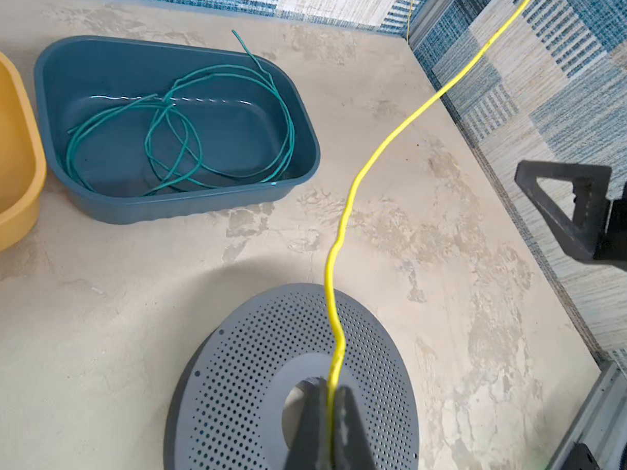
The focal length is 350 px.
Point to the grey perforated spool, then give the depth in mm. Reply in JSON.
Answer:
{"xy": [234, 420], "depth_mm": 252}

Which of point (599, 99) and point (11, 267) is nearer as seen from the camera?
point (11, 267)

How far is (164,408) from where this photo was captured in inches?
11.64

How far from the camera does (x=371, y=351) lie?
319 mm

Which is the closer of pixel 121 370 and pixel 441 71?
pixel 121 370

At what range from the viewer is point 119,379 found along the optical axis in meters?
0.290

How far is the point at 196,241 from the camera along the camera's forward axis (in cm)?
35.7

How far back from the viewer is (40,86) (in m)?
0.279

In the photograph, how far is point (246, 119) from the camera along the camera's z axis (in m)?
0.439

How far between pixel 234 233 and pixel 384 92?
399 millimetres

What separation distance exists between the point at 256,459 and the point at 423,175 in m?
0.456

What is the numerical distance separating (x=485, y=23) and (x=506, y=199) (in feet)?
1.088

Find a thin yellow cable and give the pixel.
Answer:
[393, 136]

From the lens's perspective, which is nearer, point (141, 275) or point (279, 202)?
point (141, 275)

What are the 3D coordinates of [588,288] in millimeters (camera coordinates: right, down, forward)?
(505, 91, 613)

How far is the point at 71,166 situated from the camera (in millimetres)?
323

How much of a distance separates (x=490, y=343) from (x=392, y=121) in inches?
14.34

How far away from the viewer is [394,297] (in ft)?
1.452

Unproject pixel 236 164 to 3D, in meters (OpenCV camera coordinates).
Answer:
(-0.089, -0.078, 0.409)
